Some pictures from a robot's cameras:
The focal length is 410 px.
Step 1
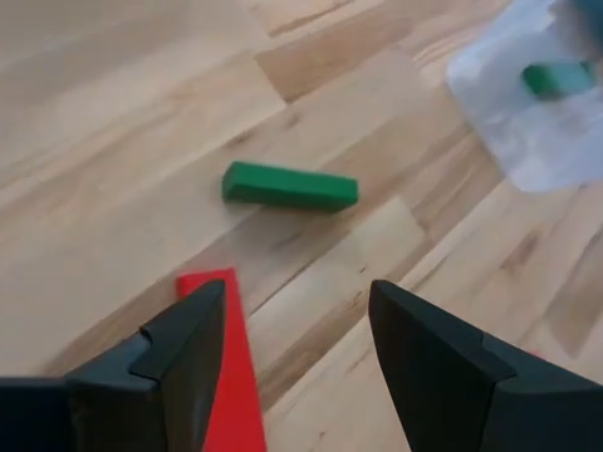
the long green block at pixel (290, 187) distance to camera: 21.6 centimeters
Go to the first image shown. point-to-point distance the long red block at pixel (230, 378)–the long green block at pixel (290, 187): 10.1 centimeters
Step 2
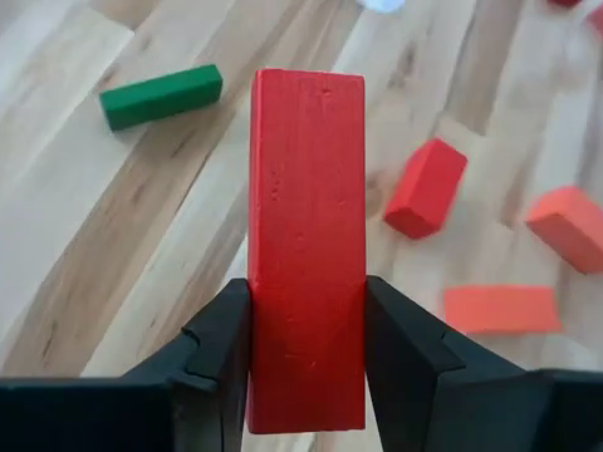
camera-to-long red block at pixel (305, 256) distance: 9.8 centimeters
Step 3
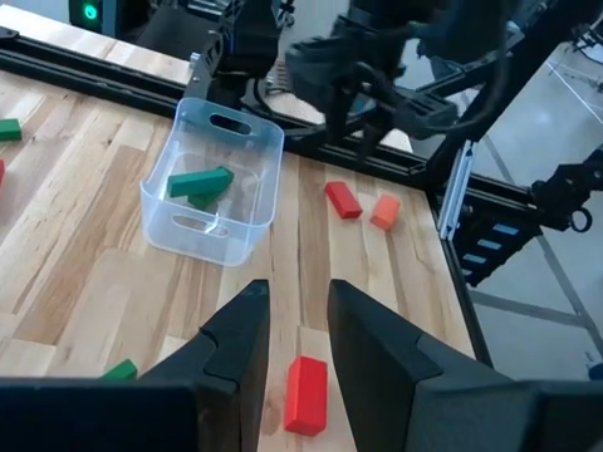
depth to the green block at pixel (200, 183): 48.5 centimeters
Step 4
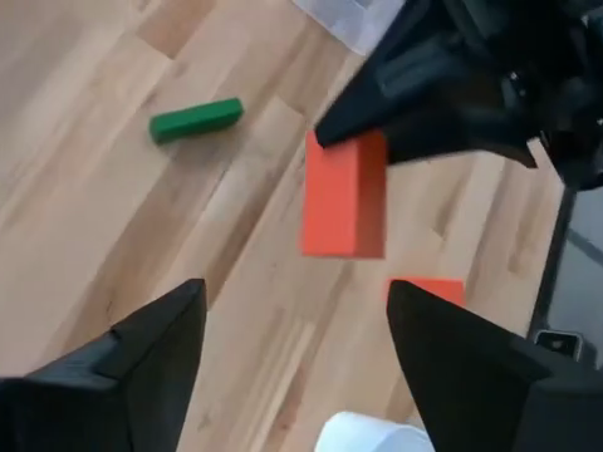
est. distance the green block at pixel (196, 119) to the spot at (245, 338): 17.6 centimeters
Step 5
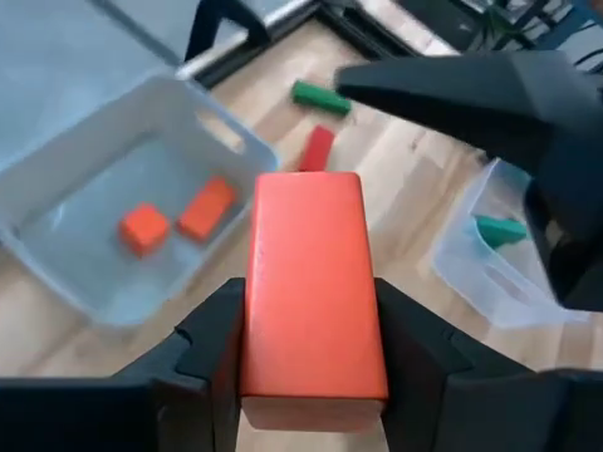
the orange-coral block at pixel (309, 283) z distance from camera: 9.6 centimeters
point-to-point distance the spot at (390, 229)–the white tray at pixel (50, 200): 34.2 centimeters
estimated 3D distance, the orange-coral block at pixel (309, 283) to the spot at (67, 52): 175.8 centimeters
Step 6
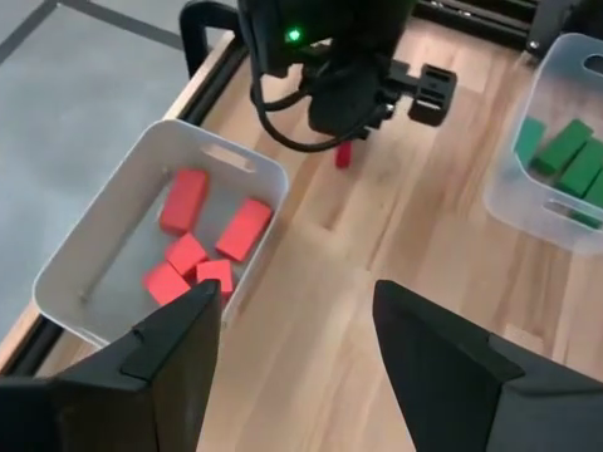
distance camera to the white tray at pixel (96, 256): 34.9 centimeters
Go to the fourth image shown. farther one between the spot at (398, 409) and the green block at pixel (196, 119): the spot at (398, 409)
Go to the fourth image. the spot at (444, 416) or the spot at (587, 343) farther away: the spot at (587, 343)
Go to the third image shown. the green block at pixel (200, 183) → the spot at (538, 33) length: 45.0 centimeters
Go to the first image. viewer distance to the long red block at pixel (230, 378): 19.2 centimeters
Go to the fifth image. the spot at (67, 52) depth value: 145.9 centimeters
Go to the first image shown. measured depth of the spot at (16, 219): 17.8 centimeters
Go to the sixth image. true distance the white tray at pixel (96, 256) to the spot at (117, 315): 5.7 centimeters
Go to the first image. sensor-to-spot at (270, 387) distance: 20.9 centimeters
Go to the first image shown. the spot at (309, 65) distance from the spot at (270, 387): 20.0 centimeters
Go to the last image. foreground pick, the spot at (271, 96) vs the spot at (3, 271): the spot at (271, 96)
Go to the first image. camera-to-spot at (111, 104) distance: 20.9 centimeters
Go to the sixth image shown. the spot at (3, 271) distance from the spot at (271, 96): 119.7 centimeters
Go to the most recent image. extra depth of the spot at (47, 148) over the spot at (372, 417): 104.9 centimeters
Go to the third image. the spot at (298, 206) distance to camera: 56.6 centimeters
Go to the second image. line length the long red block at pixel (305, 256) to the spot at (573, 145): 35.6 centimeters
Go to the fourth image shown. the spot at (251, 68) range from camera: 36.7 centimeters
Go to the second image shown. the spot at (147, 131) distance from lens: 25.1 centimeters
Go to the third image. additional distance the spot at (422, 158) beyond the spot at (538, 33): 19.2 centimeters
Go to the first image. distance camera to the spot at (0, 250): 17.2 centimeters
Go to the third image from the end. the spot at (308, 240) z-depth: 19.2 centimeters
